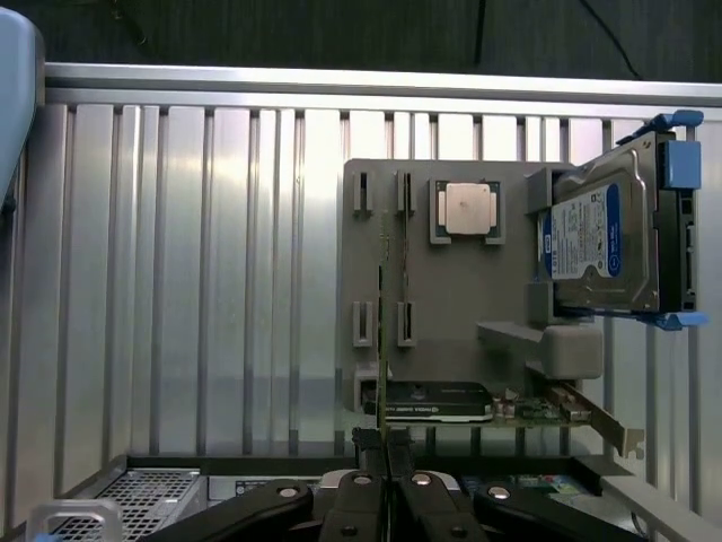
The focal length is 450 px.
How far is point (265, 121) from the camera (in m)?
0.39
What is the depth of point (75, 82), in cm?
38.8
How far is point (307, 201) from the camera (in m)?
0.39
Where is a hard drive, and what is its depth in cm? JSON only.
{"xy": [615, 239], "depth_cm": 27.5}
